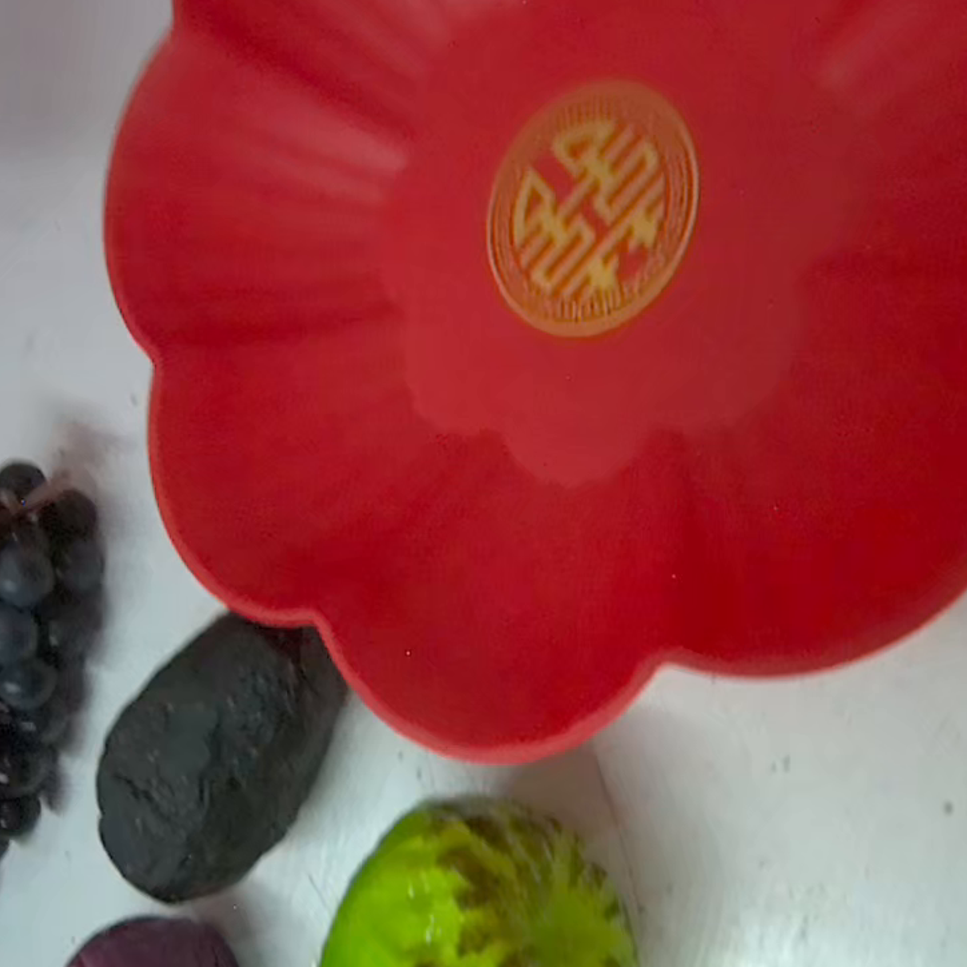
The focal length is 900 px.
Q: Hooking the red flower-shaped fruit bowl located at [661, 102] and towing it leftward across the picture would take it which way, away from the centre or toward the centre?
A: Toward the centre
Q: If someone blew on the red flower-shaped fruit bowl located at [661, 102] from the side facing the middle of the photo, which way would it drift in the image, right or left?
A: Right
